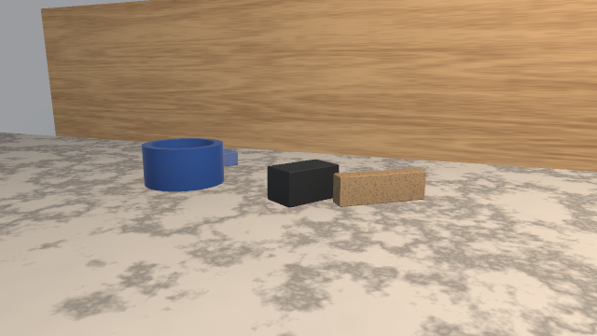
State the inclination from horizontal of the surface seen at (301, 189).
90 deg
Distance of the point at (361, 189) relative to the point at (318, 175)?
5 centimeters
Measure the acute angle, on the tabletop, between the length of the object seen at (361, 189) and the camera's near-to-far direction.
73 deg
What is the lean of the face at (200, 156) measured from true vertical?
0 deg
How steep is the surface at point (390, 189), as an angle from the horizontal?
90 deg
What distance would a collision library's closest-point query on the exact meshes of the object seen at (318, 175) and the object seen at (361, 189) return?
1 centimeter
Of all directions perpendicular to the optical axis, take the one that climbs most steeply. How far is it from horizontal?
78 deg
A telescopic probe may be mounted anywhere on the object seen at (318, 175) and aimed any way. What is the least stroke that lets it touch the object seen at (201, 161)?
9 centimeters
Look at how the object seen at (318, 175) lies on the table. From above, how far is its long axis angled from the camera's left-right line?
38 deg
